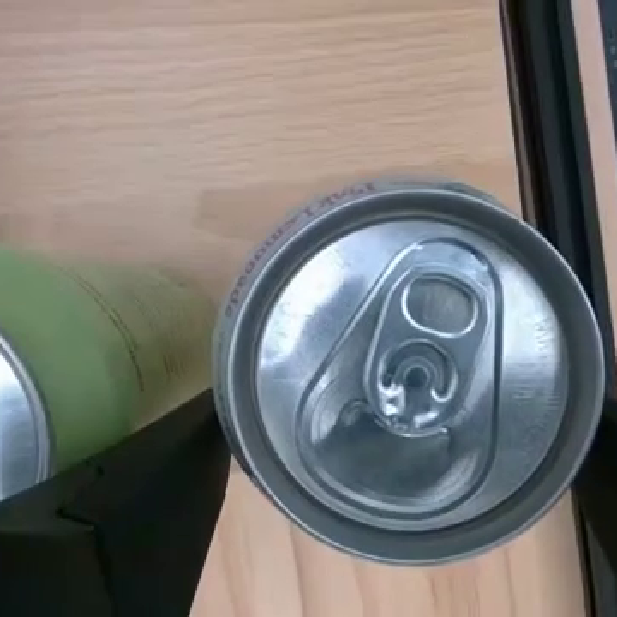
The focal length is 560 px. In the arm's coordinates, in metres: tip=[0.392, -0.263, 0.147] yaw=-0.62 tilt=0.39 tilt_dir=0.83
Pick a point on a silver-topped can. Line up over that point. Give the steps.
Silver-topped can: pixel (407, 395)
Where the gripper would land: (404, 407)
Error right in the picture ≈ -0.003 m
Error up in the picture ≈ 0.005 m
Picture right, in the arm's axes = (cos(yaw), sin(yaw)) = (cos(-0.62), sin(-0.62)) = (0.814, -0.581)
Picture up, in the arm's axes = (-sin(yaw), cos(yaw)) = (0.581, 0.814)
Move = error right · picture right + error up · picture up = -0.003 · (0.814, -0.581) + 0.005 · (0.581, 0.814) = (0.000, 0.006) m
Target = tip + move = (0.392, -0.263) + (0.000, 0.006) = (0.392, -0.257) m
Length of the move = √(0.000² + 0.006²) = 0.006 m
Lined up before the move (within 0.02 m)? 0.006 < 0.02, so yes
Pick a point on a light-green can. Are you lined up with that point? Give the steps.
Light-green can: pixel (65, 335)
Where the gripper would land: (404, 407)
Error right in the picture ≈ -0.058 m
Error up in the picture ≈ 0.014 m
Picture right, in the arm's axes = (cos(yaw), sin(yaw)) = (cos(-0.62), sin(-0.62)) = (0.814, -0.581)
Picture up, in the arm's axes = (-sin(yaw), cos(yaw)) = (0.581, 0.814)
Move = error right · picture right + error up · picture up = -0.058 · (0.814, -0.581) + 0.014 · (0.581, 0.814) = (-0.039, 0.045) m
Target = tip + move = (0.392, -0.263) + (-0.039, 0.045) = (0.353, -0.218) m
Length of the move = √((-0.039)² + 0.045²) = 0.060 m
Lined up (within 0.02 m)? 0.060 ≥ 0.02, so no
